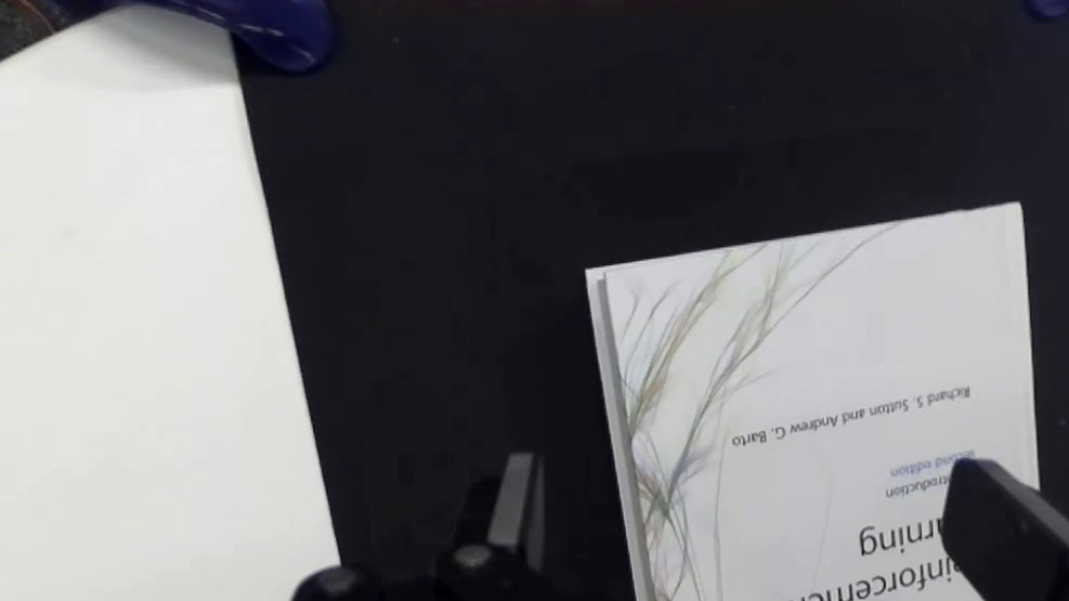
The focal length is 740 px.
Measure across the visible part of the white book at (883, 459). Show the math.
True size ≈ 18.6 cm
Edge pixels: (622, 497), (1035, 437)
Apparent size = √((1035 - 622)² + (497 - 437)²) = 417 px
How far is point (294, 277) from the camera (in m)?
0.28
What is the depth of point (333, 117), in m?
0.28
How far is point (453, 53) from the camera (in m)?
0.28
